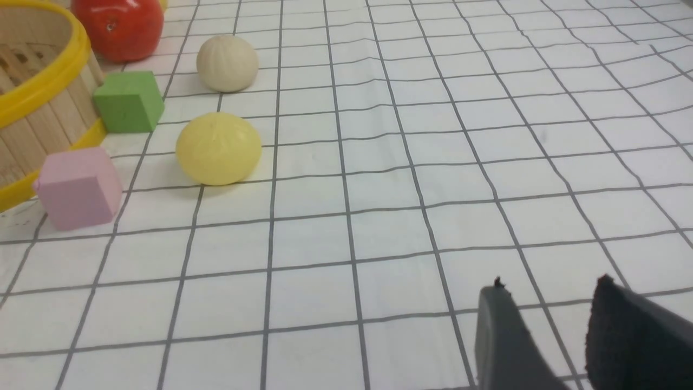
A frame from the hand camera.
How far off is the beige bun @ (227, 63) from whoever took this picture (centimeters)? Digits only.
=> 41.1
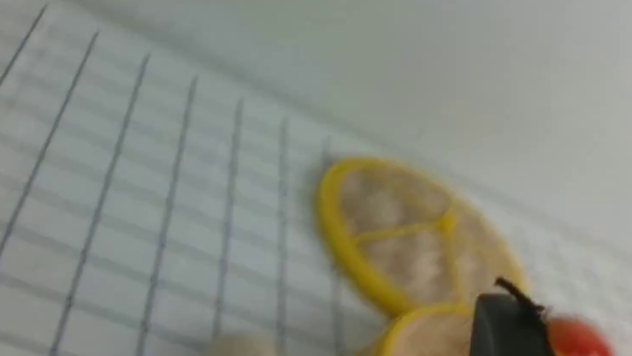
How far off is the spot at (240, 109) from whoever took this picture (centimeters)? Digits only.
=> 73.6
